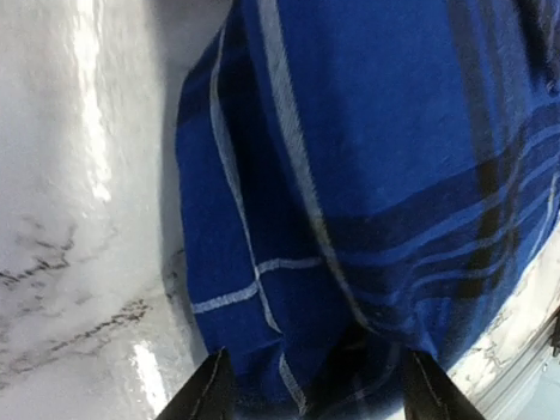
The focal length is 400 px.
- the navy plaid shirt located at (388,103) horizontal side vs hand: right
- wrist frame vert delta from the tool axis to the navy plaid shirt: 0.07 m up
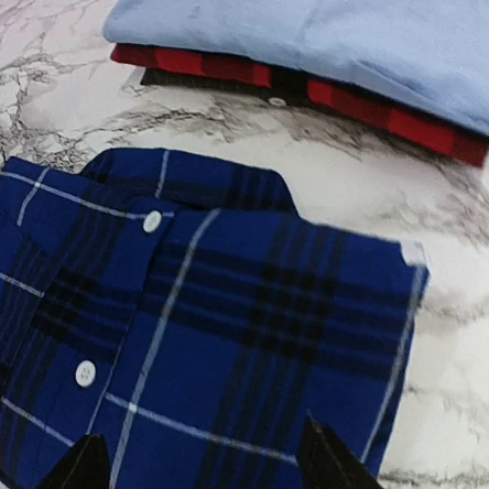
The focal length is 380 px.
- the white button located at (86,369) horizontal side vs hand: left
